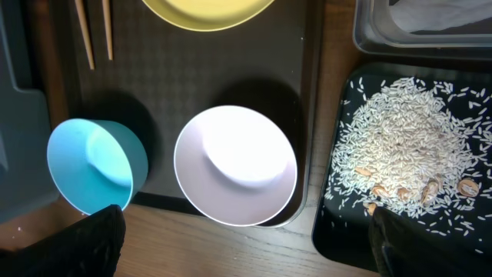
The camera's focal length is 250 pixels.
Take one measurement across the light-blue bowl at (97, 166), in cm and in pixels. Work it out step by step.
Physical span ≈ 11.8 cm
Opposite edges: (48, 166), (147, 166)
Apparent span = 147 - 48 = 99 px
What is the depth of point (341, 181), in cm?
25.8
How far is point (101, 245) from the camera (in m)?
0.082
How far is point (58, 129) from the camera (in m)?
0.279
